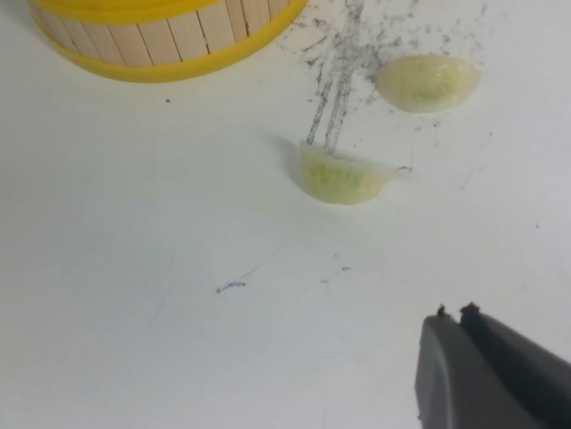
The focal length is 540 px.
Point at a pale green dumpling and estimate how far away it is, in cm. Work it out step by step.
Location: (426, 84)
Edge pixels: (376, 84), (477, 84)
Size in pixels = 477 - 376 = 101 px
True size: about 5.9 cm
Depth = focal length * true size / size in pixels = 540 * 5.9 / 101 = 31.5 cm
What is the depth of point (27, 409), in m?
0.288
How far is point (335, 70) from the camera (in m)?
0.350
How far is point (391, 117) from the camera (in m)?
0.328
